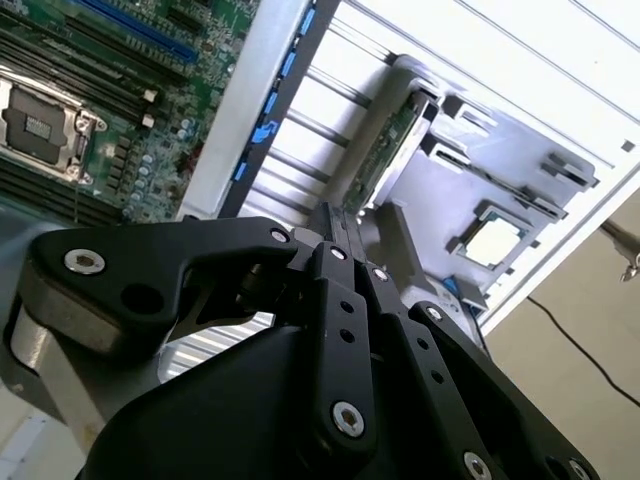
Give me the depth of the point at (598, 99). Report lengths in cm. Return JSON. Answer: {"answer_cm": 33.7}
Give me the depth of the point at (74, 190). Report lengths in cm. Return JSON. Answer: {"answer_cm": 36.0}
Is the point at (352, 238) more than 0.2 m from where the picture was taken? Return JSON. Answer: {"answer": false}
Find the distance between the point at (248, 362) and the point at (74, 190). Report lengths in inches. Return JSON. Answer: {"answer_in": 14.3}
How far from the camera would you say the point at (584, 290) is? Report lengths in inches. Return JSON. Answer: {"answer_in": 59.4}
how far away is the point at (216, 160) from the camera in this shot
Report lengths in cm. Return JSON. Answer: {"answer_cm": 19.0}
